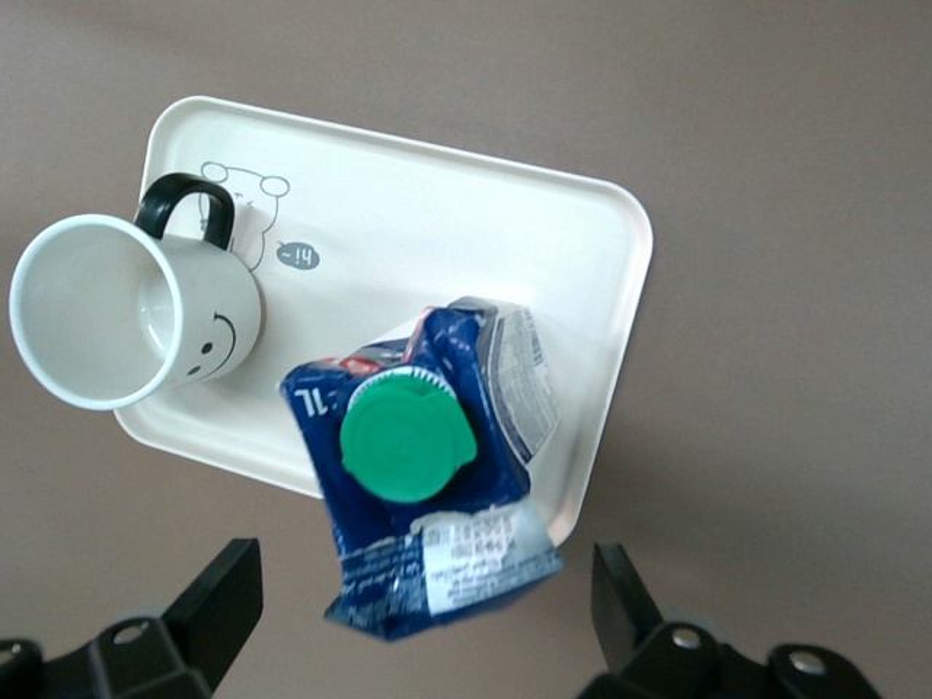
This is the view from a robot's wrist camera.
Operator: If the gripper's fingertips are the origin and the axes are the camera's (x right, y down, z forward), what are the white cup's coordinates in inches?
Robot: (-7.8, -3.3, 6.9)
